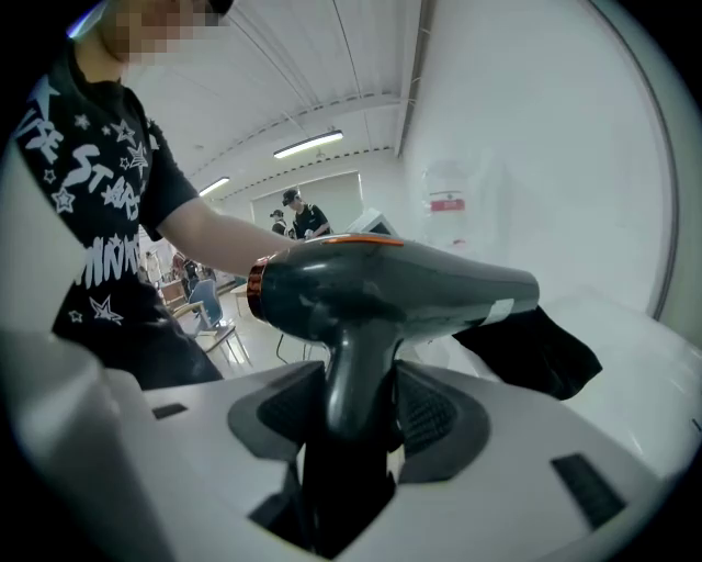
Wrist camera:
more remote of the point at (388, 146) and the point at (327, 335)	point at (388, 146)
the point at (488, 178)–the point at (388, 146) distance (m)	3.6
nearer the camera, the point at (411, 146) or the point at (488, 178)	point at (488, 178)
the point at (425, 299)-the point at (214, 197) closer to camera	point at (425, 299)
